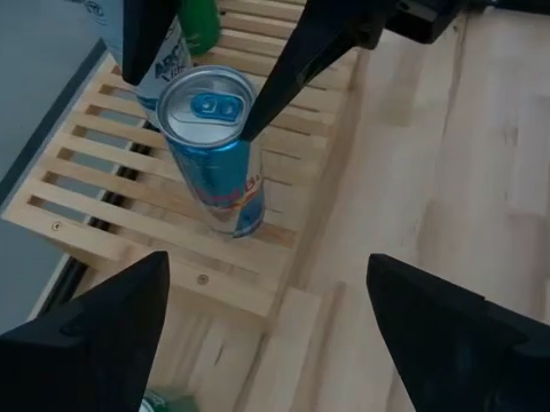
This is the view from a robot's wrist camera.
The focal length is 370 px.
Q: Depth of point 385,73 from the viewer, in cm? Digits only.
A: 58.5
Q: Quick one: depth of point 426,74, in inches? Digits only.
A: 22.9
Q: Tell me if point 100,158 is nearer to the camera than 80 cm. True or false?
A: True
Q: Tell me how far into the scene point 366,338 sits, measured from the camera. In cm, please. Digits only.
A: 42.4
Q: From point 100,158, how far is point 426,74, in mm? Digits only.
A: 488
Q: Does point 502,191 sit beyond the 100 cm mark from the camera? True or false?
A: False
